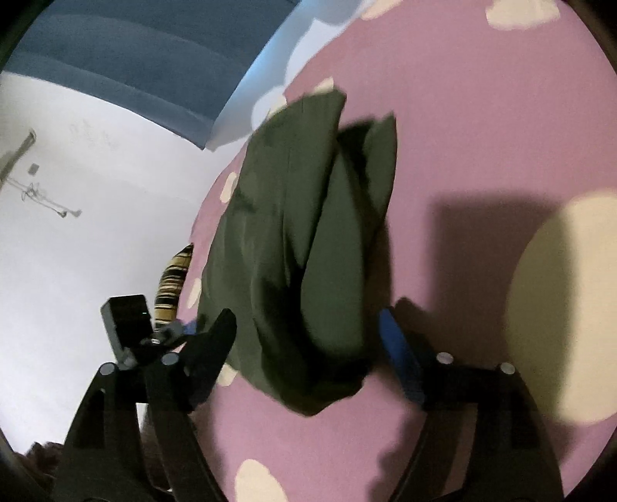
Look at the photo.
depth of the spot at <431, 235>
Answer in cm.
around 13.1 cm
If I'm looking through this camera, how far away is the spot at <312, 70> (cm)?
around 42.1 cm
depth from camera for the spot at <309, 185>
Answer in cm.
around 16.1 cm
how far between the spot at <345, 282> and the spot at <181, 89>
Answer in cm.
around 85.0 cm
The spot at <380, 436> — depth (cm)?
around 10.6 cm
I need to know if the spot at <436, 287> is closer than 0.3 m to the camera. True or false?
true
